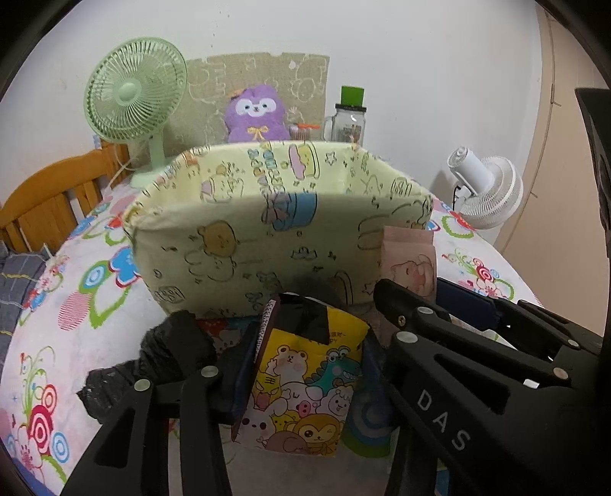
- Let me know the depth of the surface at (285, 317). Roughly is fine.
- 10 cm.
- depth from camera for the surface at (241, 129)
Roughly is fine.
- 43 cm.
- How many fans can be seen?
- Two fans
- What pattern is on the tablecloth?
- It has colorful flowers and circles on a white background.
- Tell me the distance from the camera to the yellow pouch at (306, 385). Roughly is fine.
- 9 cm.
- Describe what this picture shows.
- A black robotic gripper holds a packet with cartoon animals on it in front of a large cream-colored bin with printed drawings, on a table with a few other items behind it.
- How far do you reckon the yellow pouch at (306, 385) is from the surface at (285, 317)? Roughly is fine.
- 3 cm.
